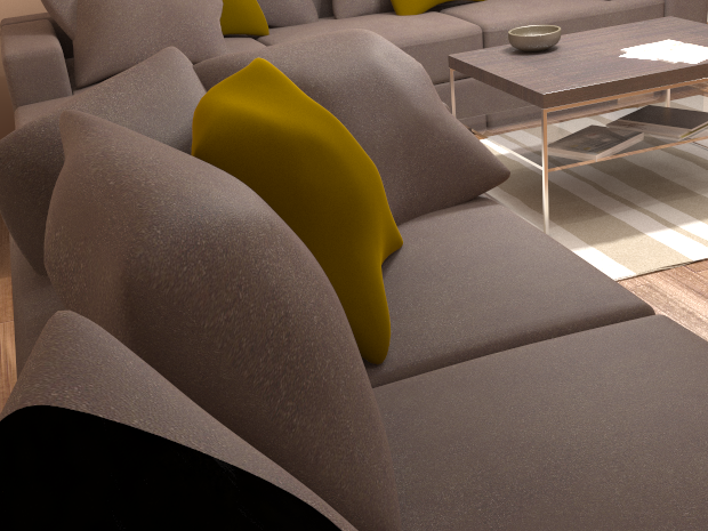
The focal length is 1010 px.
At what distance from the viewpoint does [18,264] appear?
2.08m

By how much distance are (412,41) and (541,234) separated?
263 cm

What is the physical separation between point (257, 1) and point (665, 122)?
2.38 meters

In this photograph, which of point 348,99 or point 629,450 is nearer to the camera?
point 629,450

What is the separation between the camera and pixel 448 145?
2699 mm

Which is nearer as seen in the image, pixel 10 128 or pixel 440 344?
pixel 440 344

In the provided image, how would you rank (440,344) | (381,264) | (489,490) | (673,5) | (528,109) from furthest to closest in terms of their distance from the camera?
(673,5) > (528,109) > (381,264) > (440,344) > (489,490)

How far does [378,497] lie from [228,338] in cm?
34

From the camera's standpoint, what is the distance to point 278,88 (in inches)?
86.2

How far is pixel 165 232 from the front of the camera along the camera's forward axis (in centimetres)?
122

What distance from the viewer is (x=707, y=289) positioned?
3.35m

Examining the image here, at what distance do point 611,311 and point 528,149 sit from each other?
2042 mm

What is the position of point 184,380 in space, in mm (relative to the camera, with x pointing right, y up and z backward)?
(-210, -143, -1246)

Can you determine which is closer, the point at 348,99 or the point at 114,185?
the point at 114,185

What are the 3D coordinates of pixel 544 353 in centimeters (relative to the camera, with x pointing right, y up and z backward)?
(36, -17, -192)

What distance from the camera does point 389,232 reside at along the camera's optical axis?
2267mm

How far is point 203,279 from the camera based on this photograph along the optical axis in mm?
1238

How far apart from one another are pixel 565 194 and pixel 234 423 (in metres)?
3.19

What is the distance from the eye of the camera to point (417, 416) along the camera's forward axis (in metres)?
1.76

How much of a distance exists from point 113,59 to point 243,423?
11.6ft

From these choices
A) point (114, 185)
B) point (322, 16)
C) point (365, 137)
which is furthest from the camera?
point (322, 16)

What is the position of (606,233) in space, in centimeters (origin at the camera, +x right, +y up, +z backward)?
(96, 12, -385)

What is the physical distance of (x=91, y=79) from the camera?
14.9 ft
